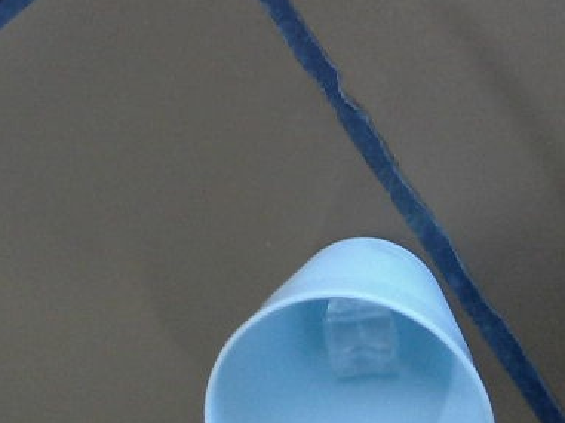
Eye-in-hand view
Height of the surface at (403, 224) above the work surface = 0.0 centimeters
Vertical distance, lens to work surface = 25.0 centimeters
